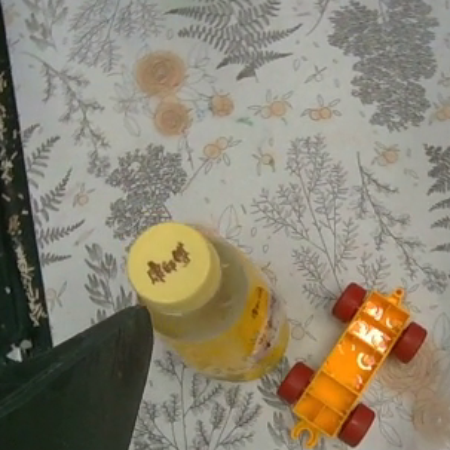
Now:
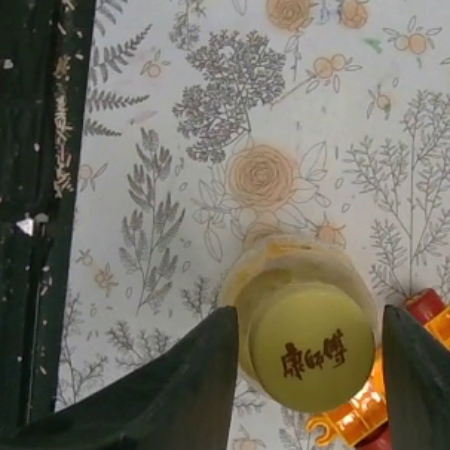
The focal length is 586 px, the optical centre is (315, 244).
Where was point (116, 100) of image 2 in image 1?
[60, 231]
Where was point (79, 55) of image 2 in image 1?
[24, 211]
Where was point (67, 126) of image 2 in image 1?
[29, 268]
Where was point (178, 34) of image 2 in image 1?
[94, 167]
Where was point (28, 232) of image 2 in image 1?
[18, 359]
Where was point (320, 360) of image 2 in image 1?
[173, 265]
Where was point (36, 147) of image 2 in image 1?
[7, 290]
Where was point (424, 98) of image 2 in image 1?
[297, 145]
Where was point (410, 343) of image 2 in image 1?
on the gripper
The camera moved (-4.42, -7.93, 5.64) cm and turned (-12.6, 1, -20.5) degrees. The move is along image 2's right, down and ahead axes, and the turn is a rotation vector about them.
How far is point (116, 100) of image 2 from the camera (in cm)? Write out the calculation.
Match in image 1: (60, 231)
Lens distortion: small
Without the rotation = (60, 231) rotated by (12.6, -1, 20.5) degrees = (81, 4)
Shift in y = 4 - 100 = -96 px
Pixels from centre = 4 - 244 = -240 px
Depth = (focal length · move down - pixels from centre · move ahead) / shift = (586 · (-7.93) - (-240) · 5.64) / (-96) = (-4646.98 - (-1353.6)) / (-96) = -3293.38 / (-96) = 34.3 cm
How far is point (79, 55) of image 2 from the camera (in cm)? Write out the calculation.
Match in image 1: (24, 211)
Lens distortion: small
Without the rotation = (24, 211) rotated by (12.6, -1, 20.5) degrees = (50, -31)
Shift in y = -31 - 55 = -86 px
Pixels from centre = -31 - 244 = -275 px
Depth = (focal length · move down - pixels from centre · move ahead) / shift = (586 · (-7.93) - (-275) · 5.64) / (-86) = (-4646.98 - (-1551)) / (-86) = -3095.98 / (-86) = 36.0 cm
